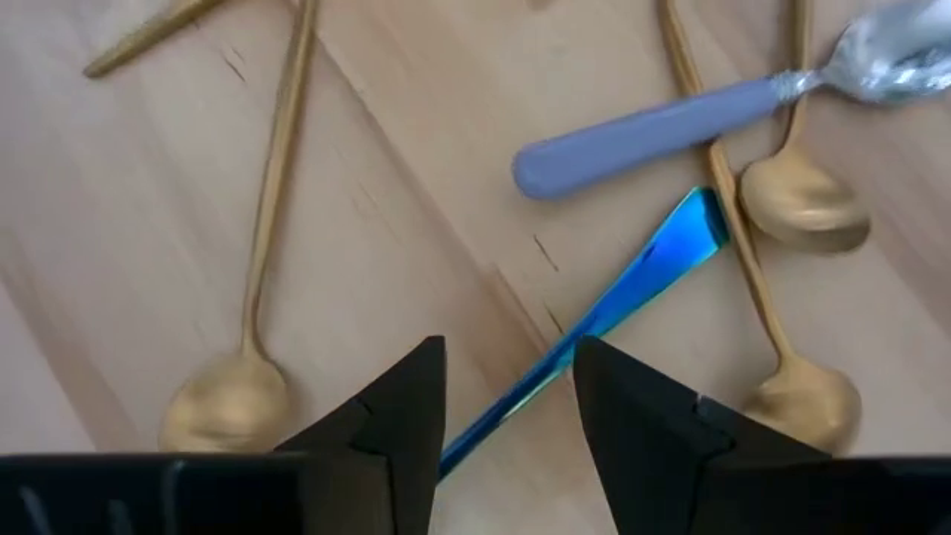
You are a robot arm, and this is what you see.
Please work out how wide the blue handle at x=562, y=164 is. 1.5 centimeters
Depth estimate for the gold spoon at x=807, y=401, please. 14.3 centimeters
Could you tell me how long the blue handle at x=562, y=164 is in the real world? 8.8 centimeters
